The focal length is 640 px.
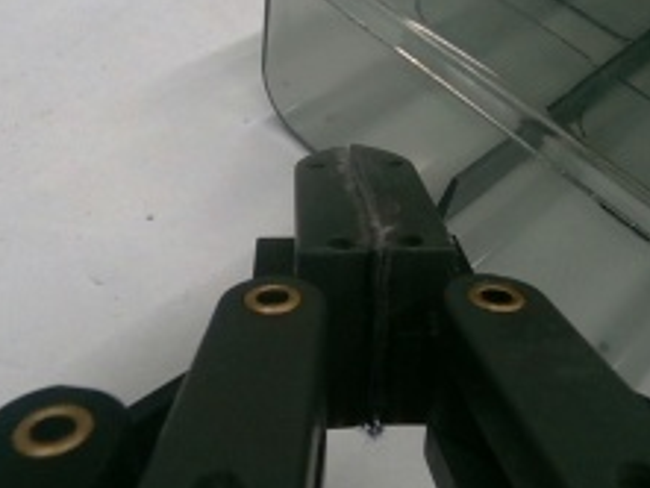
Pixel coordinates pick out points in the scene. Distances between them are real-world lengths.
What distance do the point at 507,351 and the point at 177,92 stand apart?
0.427 ft

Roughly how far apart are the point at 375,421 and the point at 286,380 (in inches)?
1.19

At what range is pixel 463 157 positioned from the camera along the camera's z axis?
0.13 m

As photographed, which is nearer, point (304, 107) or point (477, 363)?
point (477, 363)

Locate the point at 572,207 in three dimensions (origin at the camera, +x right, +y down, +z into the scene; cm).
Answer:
(4.5, -0.7, 11.7)

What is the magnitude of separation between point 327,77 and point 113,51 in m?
0.07

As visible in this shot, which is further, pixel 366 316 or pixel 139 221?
pixel 139 221

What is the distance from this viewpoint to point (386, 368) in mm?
87

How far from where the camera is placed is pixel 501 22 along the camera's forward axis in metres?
0.21

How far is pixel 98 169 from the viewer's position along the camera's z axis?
0.500 ft

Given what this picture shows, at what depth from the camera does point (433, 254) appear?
85mm

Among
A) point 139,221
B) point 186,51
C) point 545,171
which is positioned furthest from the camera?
point 186,51

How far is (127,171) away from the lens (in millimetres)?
154

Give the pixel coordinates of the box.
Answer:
[633,80]

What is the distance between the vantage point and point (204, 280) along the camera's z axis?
5.50 inches

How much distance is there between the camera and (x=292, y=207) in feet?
0.51

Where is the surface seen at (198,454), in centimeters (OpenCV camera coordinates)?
(-1.1, 1.8, 5.5)

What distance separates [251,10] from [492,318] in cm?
15.4
